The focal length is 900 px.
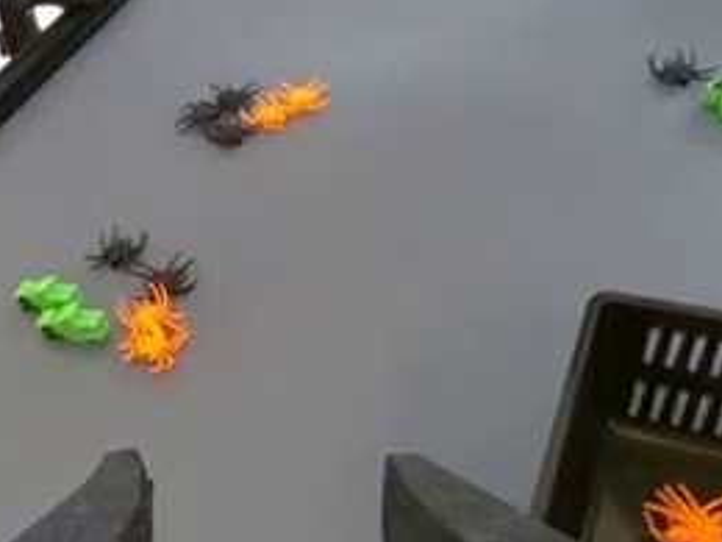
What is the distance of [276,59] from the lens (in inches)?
22.49

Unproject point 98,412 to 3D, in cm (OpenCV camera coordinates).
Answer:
(-10.9, 5.9, 36.3)

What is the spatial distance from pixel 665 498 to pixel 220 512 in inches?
5.99

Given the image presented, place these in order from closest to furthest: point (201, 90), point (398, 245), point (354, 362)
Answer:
point (354, 362) < point (398, 245) < point (201, 90)

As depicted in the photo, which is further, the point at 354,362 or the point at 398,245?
the point at 398,245

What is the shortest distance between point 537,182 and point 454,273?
0.077m

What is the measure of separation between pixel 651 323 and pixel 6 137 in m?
0.381

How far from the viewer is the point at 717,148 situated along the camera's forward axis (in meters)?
0.482

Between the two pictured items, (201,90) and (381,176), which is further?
(201,90)

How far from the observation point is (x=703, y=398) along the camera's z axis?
336 millimetres

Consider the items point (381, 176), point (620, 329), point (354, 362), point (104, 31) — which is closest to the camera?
point (620, 329)

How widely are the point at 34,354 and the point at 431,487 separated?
1.091 feet

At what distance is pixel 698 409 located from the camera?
33.9cm

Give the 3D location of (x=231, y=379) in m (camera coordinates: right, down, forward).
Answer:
(-0.054, 0.046, 0.375)

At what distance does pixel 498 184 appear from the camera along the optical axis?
46.8 centimetres

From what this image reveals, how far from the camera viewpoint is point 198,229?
17.76 inches

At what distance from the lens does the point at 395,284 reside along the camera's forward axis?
1.366 ft

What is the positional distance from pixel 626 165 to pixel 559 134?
0.039 meters

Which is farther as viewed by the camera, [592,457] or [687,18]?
[687,18]

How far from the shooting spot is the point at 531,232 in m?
0.441

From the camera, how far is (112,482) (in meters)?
0.092

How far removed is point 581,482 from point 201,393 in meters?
0.149

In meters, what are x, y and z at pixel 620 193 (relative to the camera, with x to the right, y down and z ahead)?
(0.117, -0.035, 0.459)
